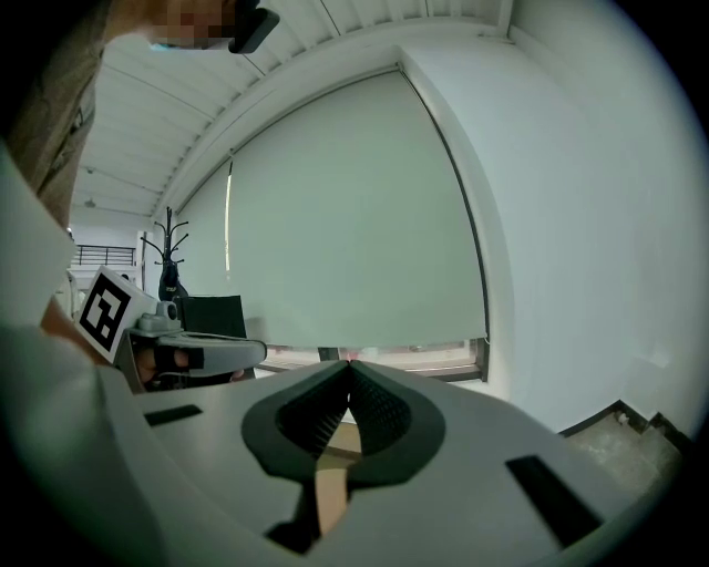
Of the two, point (x=387, y=308) and point (x=265, y=210), the one nearest the camera is point (x=387, y=308).
The camera sees point (x=468, y=198) at a depth of 662 millimetres.
In camera coordinates, point (x=507, y=310) has a depth of 491 millimetres.
